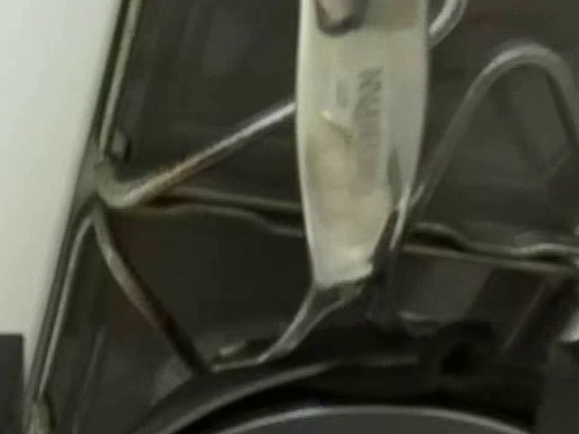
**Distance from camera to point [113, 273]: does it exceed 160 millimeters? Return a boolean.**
True

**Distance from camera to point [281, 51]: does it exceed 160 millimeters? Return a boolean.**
True

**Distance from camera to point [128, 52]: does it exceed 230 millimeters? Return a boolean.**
True

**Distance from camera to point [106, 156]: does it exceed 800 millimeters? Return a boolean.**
False

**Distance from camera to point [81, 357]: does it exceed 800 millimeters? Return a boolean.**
False

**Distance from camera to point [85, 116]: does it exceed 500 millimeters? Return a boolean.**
False

